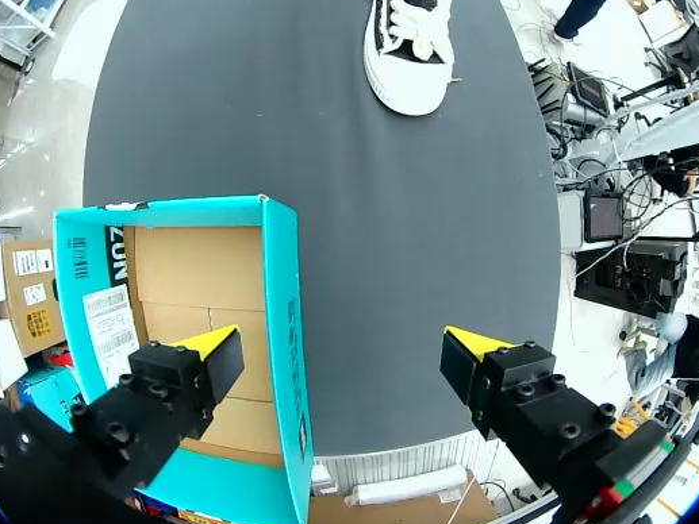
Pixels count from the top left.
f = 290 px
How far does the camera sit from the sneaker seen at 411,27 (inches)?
8.5 in.
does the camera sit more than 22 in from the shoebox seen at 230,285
No.
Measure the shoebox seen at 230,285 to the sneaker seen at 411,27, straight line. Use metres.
0.348 m.
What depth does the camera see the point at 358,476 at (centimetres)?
113.2 cm.
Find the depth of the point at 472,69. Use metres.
0.293 m.
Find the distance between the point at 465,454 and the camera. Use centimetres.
116.3 cm.
